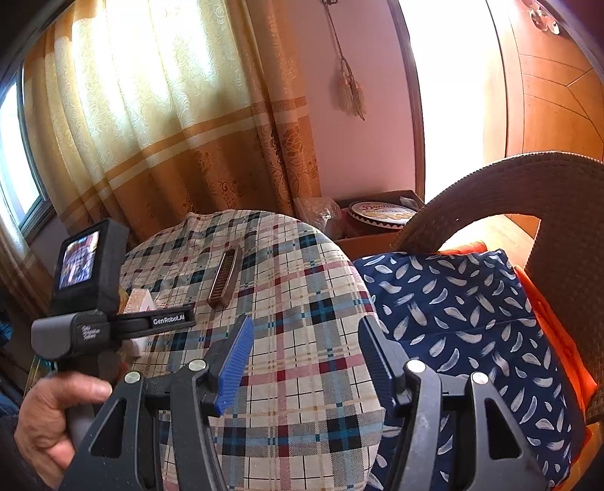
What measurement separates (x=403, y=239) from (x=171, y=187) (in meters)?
0.632

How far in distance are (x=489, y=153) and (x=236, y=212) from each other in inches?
64.26

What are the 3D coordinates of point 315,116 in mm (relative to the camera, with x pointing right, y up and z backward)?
(35, 477, -662)

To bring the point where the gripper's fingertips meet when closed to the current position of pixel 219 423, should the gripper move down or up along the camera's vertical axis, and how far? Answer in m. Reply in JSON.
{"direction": "down", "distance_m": 0.093}

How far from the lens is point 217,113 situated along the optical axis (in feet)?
1.817

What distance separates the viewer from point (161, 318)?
0.523 ft

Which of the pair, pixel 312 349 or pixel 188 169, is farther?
pixel 188 169

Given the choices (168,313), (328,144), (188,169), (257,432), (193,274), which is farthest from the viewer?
(328,144)

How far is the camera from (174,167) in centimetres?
58.0

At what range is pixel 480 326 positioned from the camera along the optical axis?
0.208 meters

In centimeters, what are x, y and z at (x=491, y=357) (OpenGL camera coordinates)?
(20.5, -10.6, -17.6)

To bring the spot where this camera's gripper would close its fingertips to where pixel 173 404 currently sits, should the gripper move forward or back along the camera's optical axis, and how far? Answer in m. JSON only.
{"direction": "back", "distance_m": 0.078}

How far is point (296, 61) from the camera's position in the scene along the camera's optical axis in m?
0.490

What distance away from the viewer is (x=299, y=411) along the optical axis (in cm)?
13.9

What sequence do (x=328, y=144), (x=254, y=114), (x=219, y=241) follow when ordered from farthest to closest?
(x=328, y=144) → (x=254, y=114) → (x=219, y=241)

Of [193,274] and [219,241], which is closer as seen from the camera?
[193,274]

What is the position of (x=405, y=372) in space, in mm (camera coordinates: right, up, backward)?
(37, -41, -72)

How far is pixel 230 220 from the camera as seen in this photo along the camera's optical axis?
0.376 metres

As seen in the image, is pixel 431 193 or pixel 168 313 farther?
pixel 431 193

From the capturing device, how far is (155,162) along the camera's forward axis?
0.518 meters

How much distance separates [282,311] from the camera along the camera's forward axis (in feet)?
0.707

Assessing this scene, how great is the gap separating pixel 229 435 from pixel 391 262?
293 mm

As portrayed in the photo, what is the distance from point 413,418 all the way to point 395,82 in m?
0.949

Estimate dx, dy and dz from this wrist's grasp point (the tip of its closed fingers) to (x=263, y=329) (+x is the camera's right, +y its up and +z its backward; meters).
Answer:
(-0.039, -0.028, -0.077)

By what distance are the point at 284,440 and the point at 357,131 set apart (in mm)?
855

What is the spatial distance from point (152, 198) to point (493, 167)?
883 millimetres

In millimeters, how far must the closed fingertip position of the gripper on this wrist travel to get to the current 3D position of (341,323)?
67
